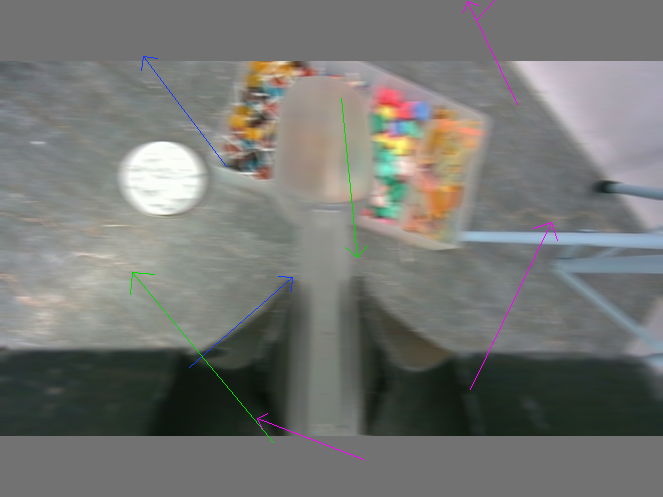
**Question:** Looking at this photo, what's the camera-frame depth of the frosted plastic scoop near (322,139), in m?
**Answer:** I'd estimate 0.165 meters.

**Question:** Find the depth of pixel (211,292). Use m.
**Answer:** Approximately 0.378 meters.

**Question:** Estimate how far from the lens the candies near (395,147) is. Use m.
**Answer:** The camera is 0.409 meters from the candies near (395,147).

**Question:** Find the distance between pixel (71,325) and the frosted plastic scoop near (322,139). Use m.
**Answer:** Just about 0.345 meters.

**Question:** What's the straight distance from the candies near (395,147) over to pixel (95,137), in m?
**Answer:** Estimated: 0.336 meters.

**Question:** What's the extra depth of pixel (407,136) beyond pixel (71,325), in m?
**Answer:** 0.079 meters.

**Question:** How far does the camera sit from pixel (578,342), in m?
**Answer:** 0.487 meters from the camera.

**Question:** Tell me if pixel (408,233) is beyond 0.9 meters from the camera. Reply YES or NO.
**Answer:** NO

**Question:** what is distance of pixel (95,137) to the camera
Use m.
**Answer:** Somewhere near 0.362 meters.

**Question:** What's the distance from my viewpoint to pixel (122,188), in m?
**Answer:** The camera is 0.365 meters from pixel (122,188).

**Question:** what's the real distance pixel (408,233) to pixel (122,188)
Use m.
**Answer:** About 0.318 meters, straight-line.

